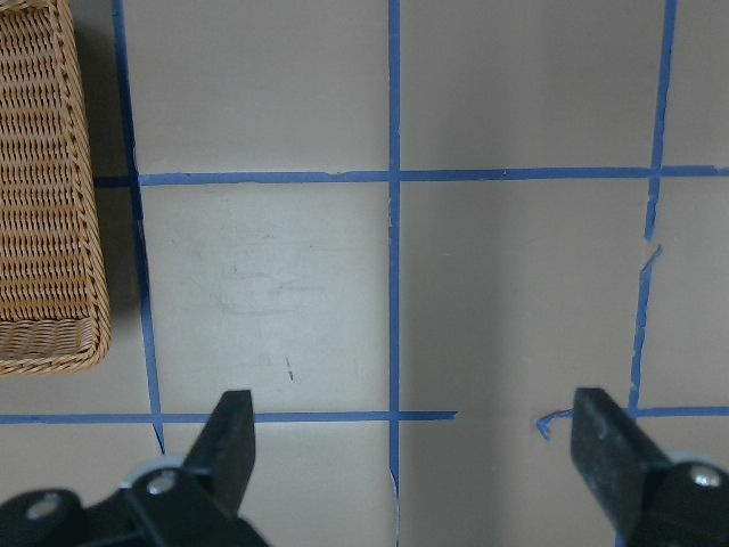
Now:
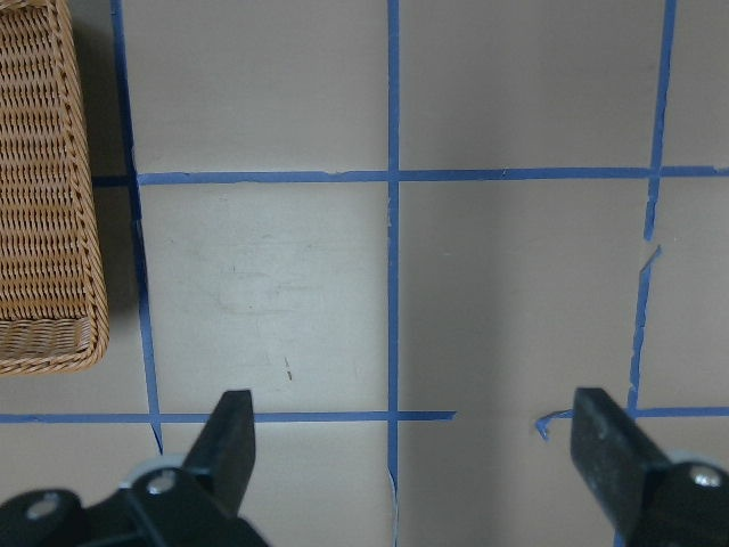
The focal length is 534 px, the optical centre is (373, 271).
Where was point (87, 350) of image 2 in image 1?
[89, 350]
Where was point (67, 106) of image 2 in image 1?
[69, 107]
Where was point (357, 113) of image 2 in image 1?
[357, 113]
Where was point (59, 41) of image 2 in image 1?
[61, 42]
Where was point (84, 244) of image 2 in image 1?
[86, 244]
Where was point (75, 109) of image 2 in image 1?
[77, 110]
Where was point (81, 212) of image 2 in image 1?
[83, 213]
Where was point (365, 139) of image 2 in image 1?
[365, 139]
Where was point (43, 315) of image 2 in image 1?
[45, 315]
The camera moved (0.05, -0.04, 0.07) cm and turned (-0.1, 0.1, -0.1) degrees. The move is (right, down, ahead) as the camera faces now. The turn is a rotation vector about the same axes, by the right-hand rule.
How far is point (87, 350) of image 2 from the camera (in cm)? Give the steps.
Match in image 1: (89, 350)
Lens distortion: small
Corrected for the turn = (89, 350) rotated by (0.1, -0.1, 0.1) degrees = (88, 349)
Shift in x = 88 - 87 = 1 px, too small to triangulate
Estimated depth ≈ 45.6 cm
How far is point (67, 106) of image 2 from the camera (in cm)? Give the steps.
Match in image 1: (69, 107)
Lens distortion: small
Corrected for the turn = (69, 107) rotated by (0.1, -0.1, 0.1) degrees = (68, 105)
Shift in x = 68 - 67 = 1 px, too small to triangulate
Estimated depth ≈ 42.0 cm
